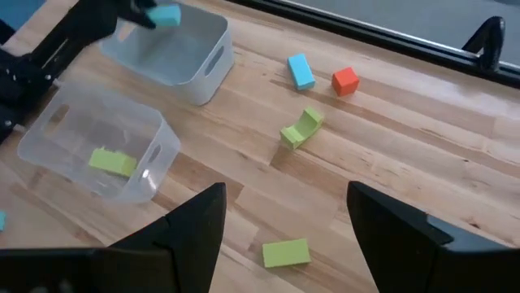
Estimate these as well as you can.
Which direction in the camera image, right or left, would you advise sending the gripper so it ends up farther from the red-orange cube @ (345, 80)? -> left
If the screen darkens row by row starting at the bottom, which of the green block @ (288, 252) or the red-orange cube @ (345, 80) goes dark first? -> the green block
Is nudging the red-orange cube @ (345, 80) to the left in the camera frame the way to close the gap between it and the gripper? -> yes
